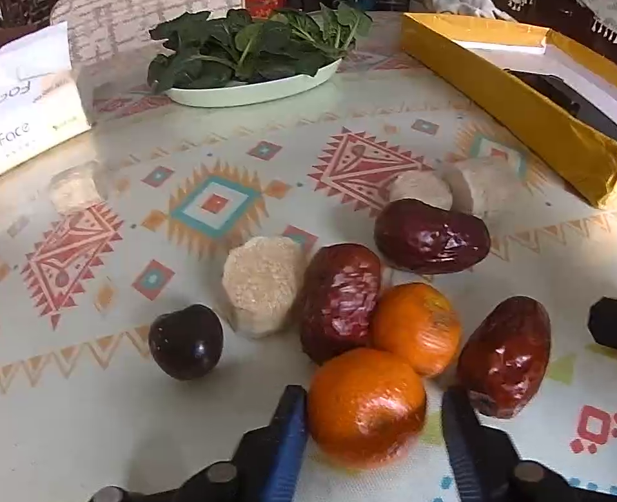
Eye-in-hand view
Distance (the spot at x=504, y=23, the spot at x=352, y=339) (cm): 48.3
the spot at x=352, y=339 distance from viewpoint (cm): 12.8
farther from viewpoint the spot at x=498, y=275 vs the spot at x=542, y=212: spot at x=542, y=212
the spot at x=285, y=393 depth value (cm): 11.1
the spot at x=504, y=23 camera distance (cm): 40.3
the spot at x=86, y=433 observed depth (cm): 12.9
